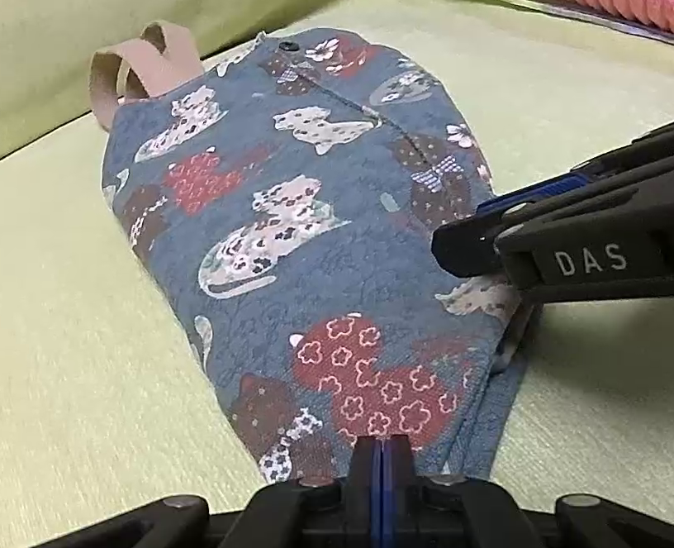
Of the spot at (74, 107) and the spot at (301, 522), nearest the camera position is the spot at (301, 522).
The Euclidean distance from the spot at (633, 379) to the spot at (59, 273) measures 10.1 inches.
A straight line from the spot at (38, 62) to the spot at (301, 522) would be 18.7 inches long.
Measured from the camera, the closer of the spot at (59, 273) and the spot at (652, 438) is the spot at (652, 438).
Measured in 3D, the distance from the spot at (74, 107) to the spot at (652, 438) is 18.9 inches.
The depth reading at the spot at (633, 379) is 7.0 inches.
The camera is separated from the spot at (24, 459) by 7.6 inches.
